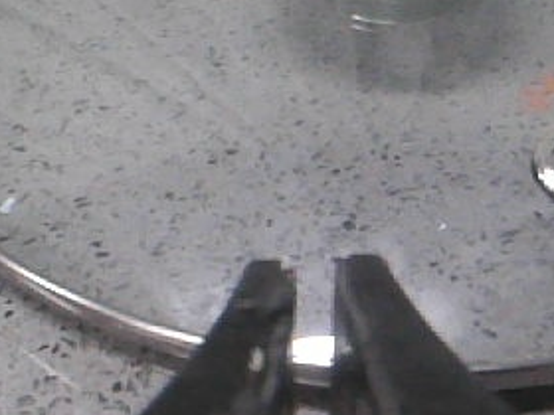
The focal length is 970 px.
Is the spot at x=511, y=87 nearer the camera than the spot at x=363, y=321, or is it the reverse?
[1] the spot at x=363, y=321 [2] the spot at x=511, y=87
1
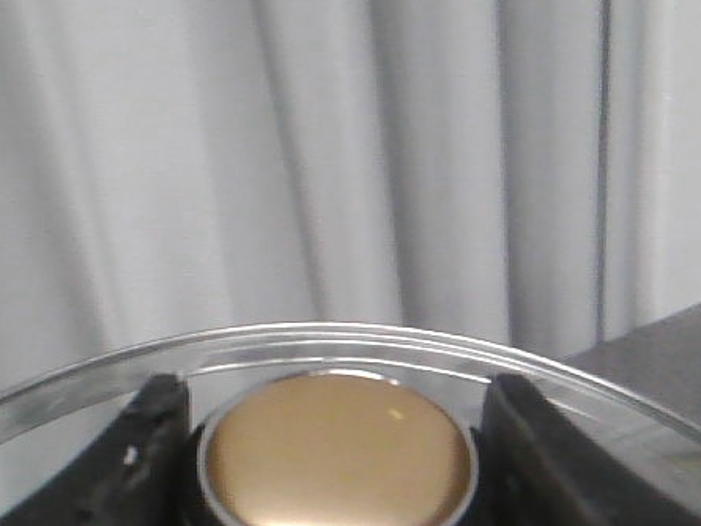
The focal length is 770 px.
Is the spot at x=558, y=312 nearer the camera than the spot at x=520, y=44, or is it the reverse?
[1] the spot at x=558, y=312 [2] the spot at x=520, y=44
2
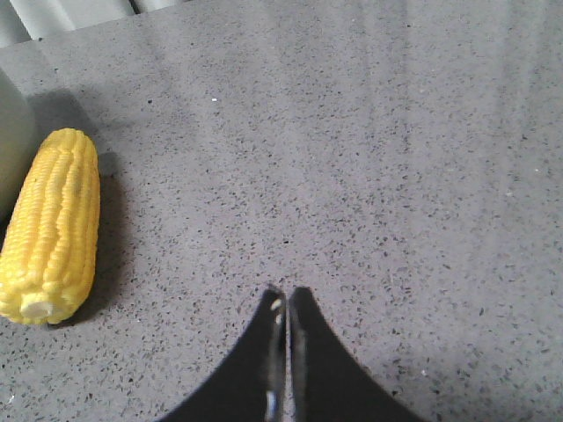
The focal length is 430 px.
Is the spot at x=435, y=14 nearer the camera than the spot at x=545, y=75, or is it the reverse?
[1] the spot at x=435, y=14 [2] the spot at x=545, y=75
2
